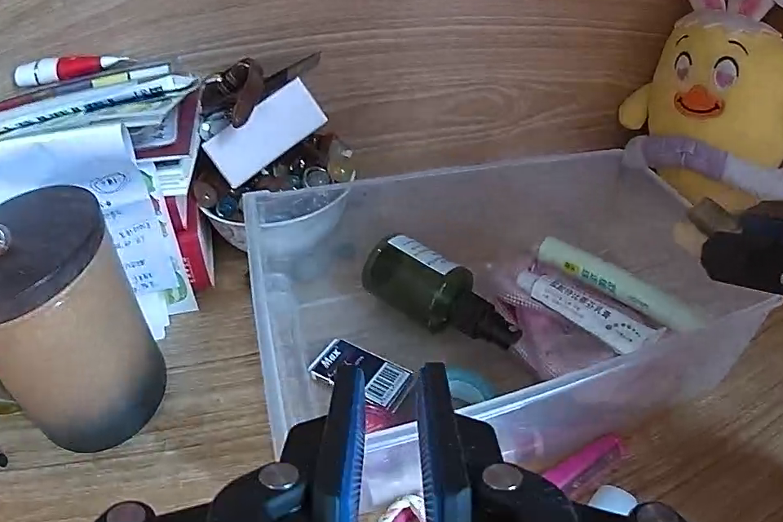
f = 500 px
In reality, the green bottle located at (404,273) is 3.8 centimetres wide.
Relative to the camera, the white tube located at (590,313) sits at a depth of 22.7 centimetres.
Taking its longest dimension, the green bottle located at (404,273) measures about 9.4 centimetres.
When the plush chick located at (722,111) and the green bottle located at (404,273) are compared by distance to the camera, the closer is the green bottle.
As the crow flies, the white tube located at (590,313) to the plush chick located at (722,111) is 24.1 centimetres.
